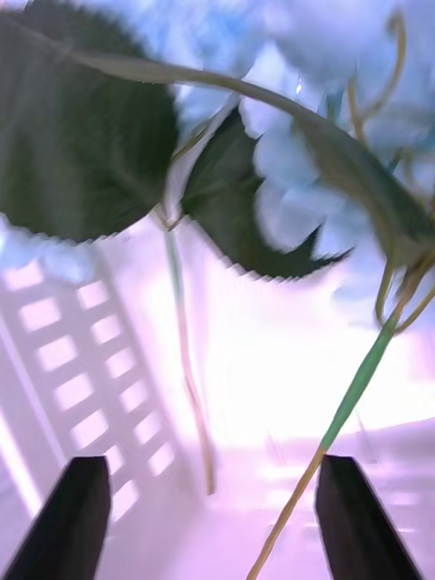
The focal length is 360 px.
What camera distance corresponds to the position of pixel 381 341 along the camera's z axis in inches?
7.66

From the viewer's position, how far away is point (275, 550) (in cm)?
21.0

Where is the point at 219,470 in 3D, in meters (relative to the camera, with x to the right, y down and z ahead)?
(0.003, 0.135, 0.264)

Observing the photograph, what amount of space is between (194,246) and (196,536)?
0.196m

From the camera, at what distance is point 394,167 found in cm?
16.8

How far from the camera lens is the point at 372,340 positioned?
0.197 meters

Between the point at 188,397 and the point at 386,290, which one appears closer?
the point at 386,290

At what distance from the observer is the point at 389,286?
0.184 meters

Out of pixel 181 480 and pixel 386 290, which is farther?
pixel 181 480

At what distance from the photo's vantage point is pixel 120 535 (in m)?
0.212

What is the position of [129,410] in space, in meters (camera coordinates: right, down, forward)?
(-0.059, 0.083, 0.244)

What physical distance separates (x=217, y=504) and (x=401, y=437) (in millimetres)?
139

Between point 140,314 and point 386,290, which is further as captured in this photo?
point 140,314

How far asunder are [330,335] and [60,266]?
176 millimetres

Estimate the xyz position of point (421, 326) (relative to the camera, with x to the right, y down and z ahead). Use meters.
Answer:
(0.107, 0.019, 0.184)

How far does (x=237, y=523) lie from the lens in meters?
0.239

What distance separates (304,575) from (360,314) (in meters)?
0.145

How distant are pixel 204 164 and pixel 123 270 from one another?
103 millimetres

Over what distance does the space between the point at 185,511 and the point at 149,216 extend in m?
0.210

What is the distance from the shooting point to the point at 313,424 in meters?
0.224

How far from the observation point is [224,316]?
23.5 cm
